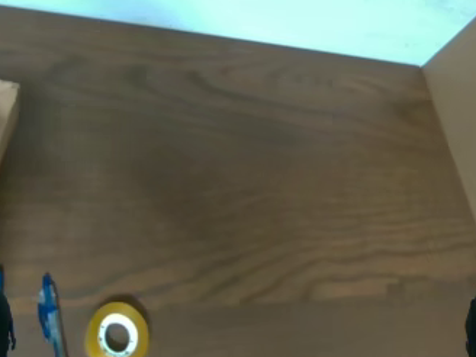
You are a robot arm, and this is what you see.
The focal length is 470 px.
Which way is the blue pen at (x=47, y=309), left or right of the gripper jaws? left
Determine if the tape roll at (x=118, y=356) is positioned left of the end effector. Yep
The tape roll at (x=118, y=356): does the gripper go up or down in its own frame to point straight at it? down
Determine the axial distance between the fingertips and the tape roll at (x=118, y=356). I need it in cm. 22.1
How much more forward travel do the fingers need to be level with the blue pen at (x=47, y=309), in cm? 24.3
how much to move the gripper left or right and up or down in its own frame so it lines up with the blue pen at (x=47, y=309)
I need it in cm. 16.6 to the left, 22.7 down
